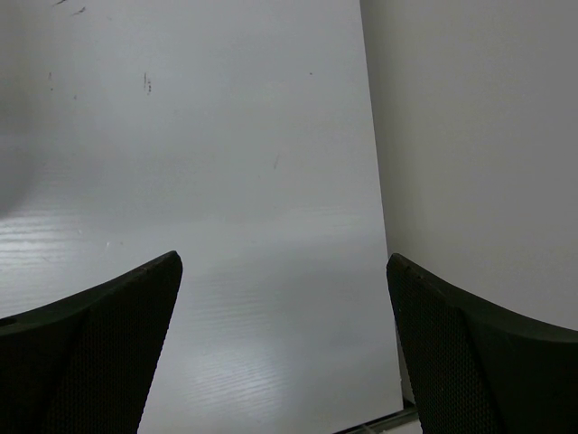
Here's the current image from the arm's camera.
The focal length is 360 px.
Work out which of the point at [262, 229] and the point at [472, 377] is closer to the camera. the point at [472, 377]
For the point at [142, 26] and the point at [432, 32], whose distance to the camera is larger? the point at [432, 32]
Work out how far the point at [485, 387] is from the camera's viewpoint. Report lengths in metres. about 0.070 m
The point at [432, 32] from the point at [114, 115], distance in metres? about 0.314 m
